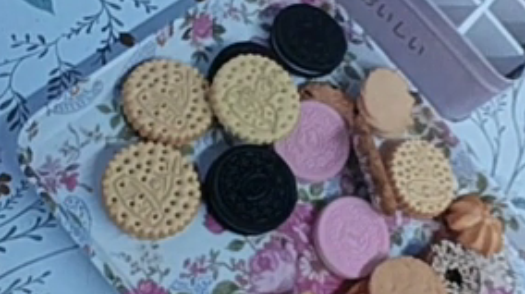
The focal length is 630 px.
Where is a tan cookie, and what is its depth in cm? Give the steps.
Pixel: (148, 183)
Edges: (102, 191), (200, 191)
Size in pixels = 200 − 102 = 98 px
Real size ≈ 4.7 cm
Distance = focal length × real size / size in pixels = 630 × 4.7 / 98 = 30.2 cm
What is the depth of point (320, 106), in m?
0.334
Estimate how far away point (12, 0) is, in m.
0.332
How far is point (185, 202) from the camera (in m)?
0.297
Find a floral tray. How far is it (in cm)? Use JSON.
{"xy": [176, 278], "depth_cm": 29.3}
